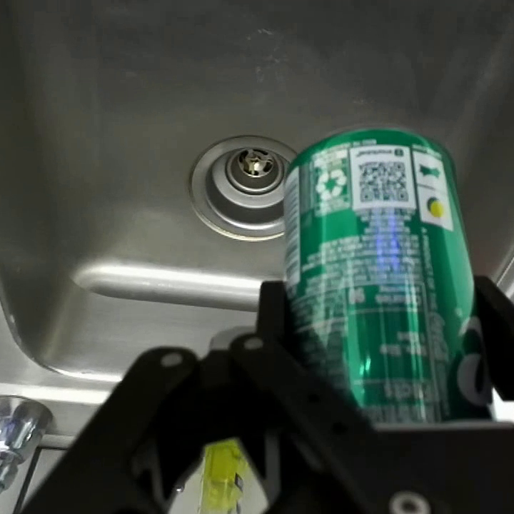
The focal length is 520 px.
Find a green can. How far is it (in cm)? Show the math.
Location: (380, 280)
Edges: (287, 296), (470, 266)
Apparent span = √((470 - 287)² + (296 - 266)²) = 185 px
True span ≈ 5.2 cm
Depth = focal length × true span / apparent span = 520 × 5.2 / 185 = 14.6 cm
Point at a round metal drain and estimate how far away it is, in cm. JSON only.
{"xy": [240, 166], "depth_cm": 51.8}
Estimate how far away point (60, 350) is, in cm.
47.2
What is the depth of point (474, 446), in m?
0.09
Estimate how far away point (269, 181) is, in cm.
52.2
